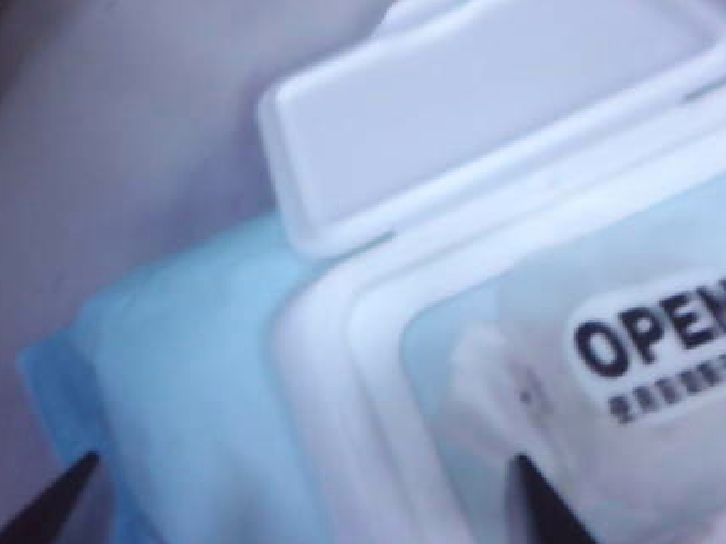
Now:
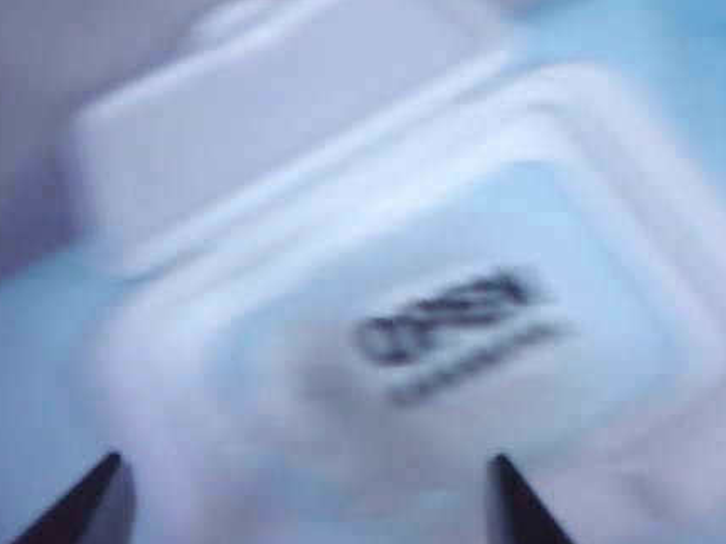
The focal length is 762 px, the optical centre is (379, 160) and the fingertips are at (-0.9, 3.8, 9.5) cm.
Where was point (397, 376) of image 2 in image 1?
[614, 385]
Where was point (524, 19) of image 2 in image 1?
out of view
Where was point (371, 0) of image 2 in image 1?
out of view
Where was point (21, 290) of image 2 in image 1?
[210, 260]
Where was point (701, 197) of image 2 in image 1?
out of view
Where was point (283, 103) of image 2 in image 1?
[485, 88]
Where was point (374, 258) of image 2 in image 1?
[585, 259]
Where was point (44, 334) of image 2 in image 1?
[231, 305]
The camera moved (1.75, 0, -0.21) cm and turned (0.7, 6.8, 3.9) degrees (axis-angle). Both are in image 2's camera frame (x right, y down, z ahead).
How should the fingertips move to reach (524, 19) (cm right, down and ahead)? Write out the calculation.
Same point in image 1: out of view, so can't triangulate
Depth ≈ 15.8 cm
Right of the camera = (x − centre x) × depth ÷ focal length = (524 − 379) × 15.8 ÷ 762 = 3.0 cm
Down from the camera = (y − centre y) × depth ÷ focal length = (19 − 160) × 15.8 ÷ 762 = -2.9 cm
From the fingertips = (right, down, depth) − fingertips = (3.0, -2.9, 15.8) − (-0.9, 3.8, 9.5) = (3.9, -6.7, 6.3) cm
Between the fingers? no
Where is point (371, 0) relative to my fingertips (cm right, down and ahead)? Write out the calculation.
Same point in image 1: out of view, so can't triangulate
Depth ≈ 17.7 cm
Right of the camera = (x − centre x) × depth ÷ focal length = (371 − 379) × 17.7 ÷ 762 = -0.2 cm
Down from the camera = (y − centre y) × depth ÷ focal length = (0 − 160) × 17.7 ÷ 762 = -3.7 cm
From the fingertips = (right, down, depth) − fingertips = (-0.2, -3.7, 17.7) − (-0.9, 3.8, 9.5) = (0.7, -7.5, 8.2) cm
Between the fingers? no
